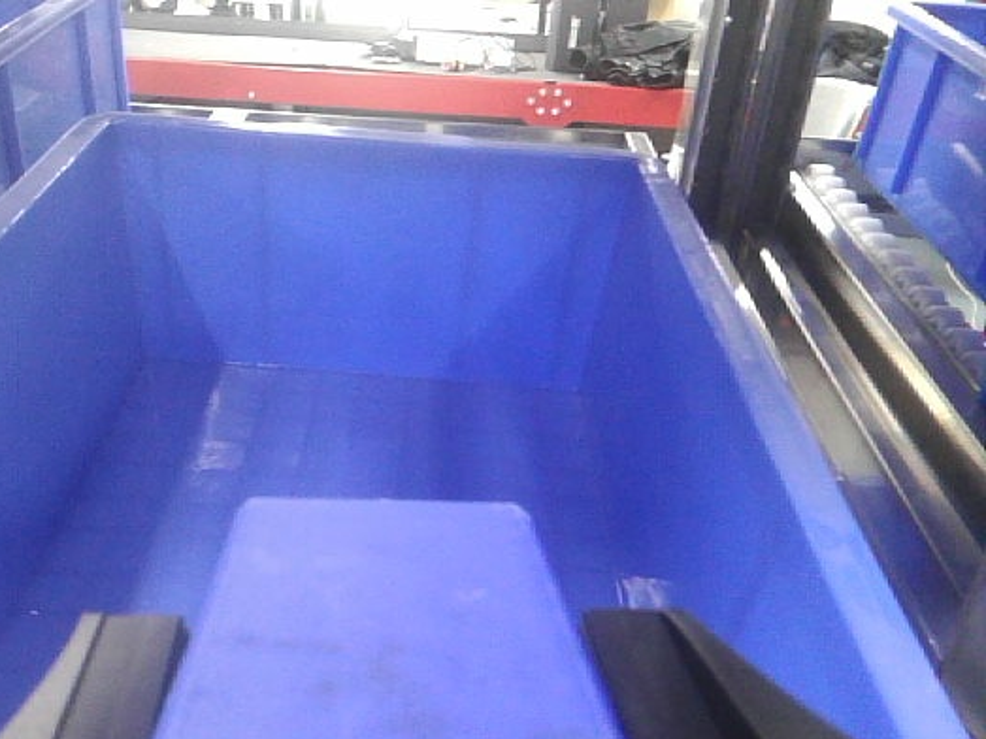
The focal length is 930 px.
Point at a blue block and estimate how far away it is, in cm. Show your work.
Location: (389, 730)
Opposite edges: (168, 702), (604, 702)
Apparent span = 604 − 168 = 436 px
Actual span ≈ 3.8 cm
Distance from the camera = focal length × actual span ÷ apparent span = 930 × 3.8 ÷ 436 = 8.1 cm
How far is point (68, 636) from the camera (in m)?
0.458
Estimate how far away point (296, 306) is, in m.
0.641
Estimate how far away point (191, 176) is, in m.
0.594
